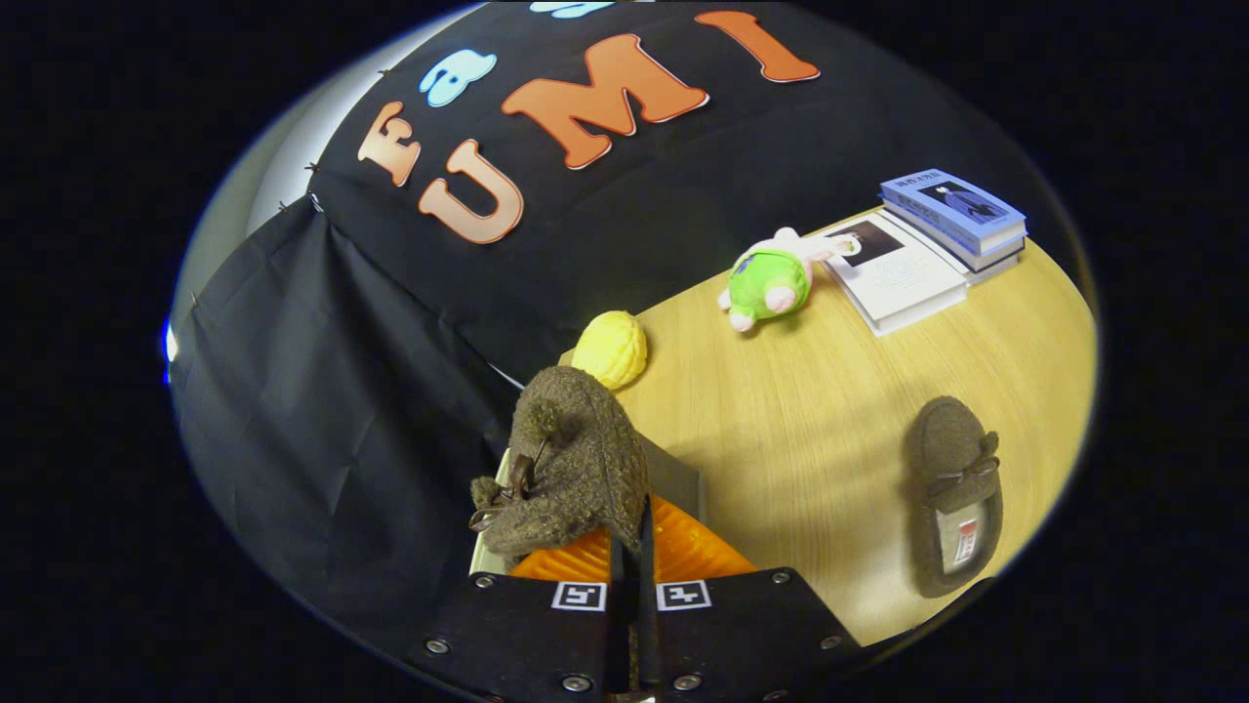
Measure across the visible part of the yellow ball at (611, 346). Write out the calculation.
Physical size ≈ 13.6 cm
Endpoints: (584, 330), (645, 367)
Apparent size = √((645 − 584)² + (367 − 330)²) = 71 px
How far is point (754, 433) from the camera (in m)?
0.361
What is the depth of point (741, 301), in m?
0.441
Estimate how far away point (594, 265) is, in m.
0.750
